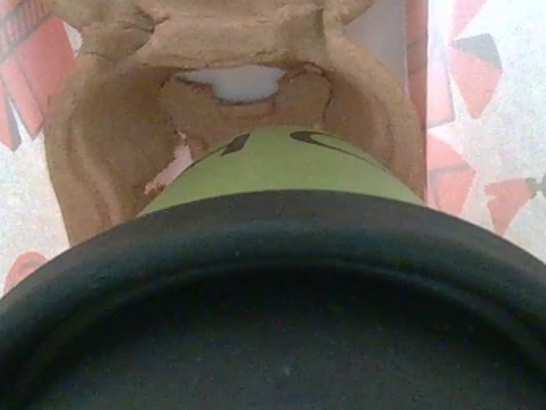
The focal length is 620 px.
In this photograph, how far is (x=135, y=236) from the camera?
5.9 centimetres

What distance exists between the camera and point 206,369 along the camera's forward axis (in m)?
0.052

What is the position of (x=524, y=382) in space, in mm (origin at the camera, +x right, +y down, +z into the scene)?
(25, 17, 59)

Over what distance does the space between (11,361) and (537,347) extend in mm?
54

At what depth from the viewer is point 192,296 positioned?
2.34 inches

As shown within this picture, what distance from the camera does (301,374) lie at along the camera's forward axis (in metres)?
0.050

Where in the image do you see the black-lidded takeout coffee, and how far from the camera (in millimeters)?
[282,341], 53 millimeters

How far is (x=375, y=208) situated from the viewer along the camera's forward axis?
0.060 metres

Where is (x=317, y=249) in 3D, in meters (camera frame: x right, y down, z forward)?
(0.004, 0.004, 0.056)

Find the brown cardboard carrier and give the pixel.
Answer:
[212,40]

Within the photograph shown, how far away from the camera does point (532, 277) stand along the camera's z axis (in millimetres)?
58

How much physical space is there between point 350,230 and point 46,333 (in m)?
0.032

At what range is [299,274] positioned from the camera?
0.060 meters

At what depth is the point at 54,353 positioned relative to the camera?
2.51 inches

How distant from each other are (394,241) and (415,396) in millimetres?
14
